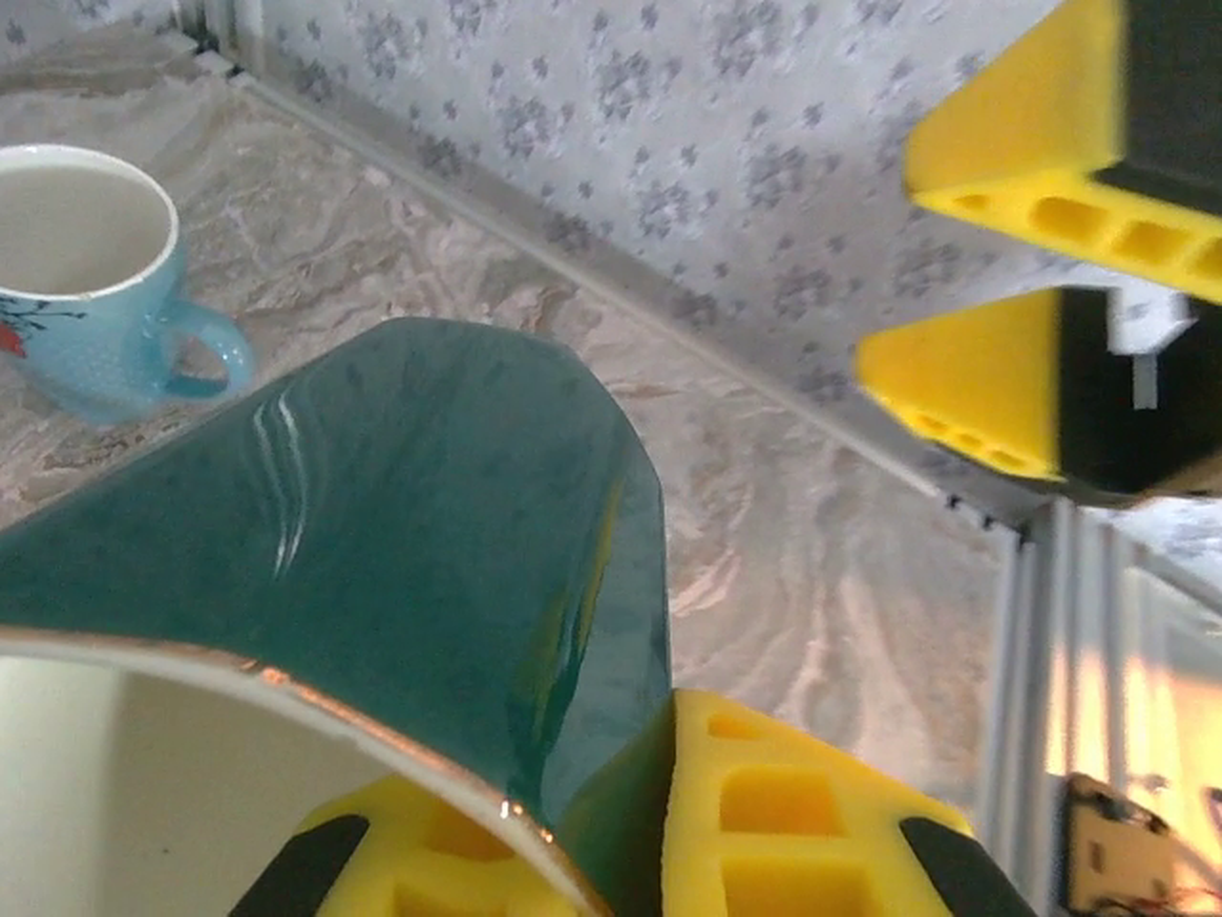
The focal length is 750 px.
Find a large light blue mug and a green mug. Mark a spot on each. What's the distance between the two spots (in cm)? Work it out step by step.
Large light blue mug: pixel (96, 316), depth ≈ 28.0 cm
Green mug: pixel (401, 553), depth ≈ 7.3 cm
Difference in the image plane ≈ 18.8 cm
Depth difference = 28.0 − 7.3 = 20.7 cm
Straight-line distance = √(difference in the image plane² + depth difference²) = √(18.8² + 20.7²) = 28.0 cm
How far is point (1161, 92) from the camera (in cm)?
10.8
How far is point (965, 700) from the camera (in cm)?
43.8
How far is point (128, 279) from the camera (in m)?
0.282
